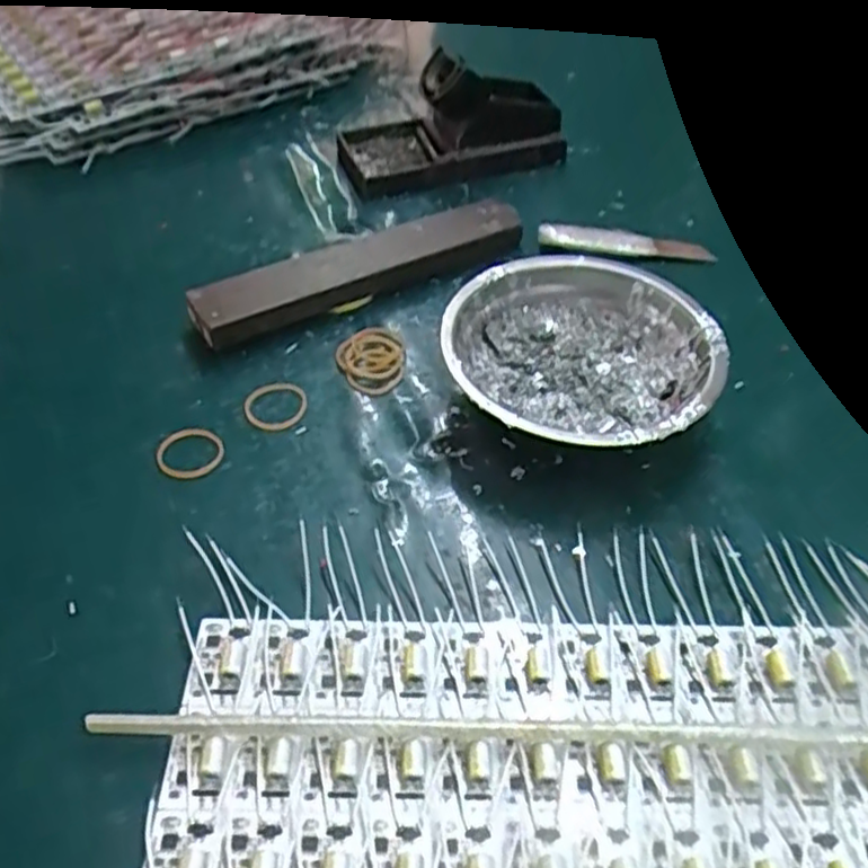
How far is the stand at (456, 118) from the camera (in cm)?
52.9
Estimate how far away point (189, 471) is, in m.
0.355
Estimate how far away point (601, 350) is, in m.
0.353
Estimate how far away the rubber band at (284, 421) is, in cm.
37.8
